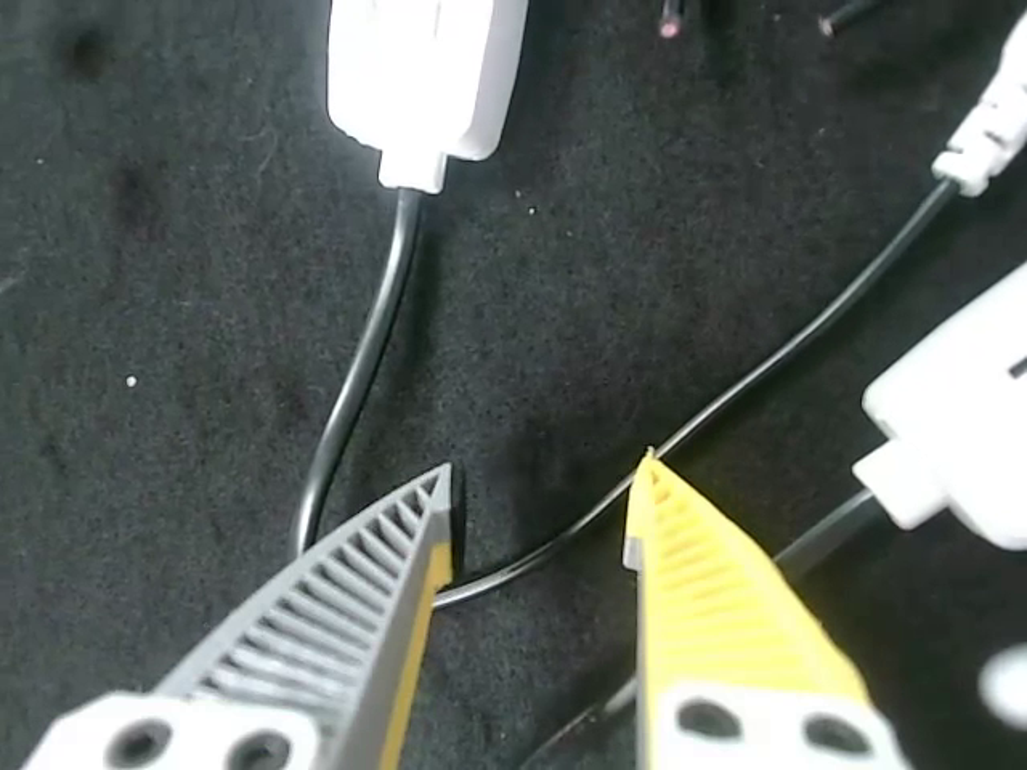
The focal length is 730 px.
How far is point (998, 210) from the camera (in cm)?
11.4
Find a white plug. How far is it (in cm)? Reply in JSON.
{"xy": [989, 137], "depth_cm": 10.8}
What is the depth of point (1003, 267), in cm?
11.4
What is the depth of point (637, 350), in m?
0.13
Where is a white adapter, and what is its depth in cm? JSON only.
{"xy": [422, 71], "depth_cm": 12.4}
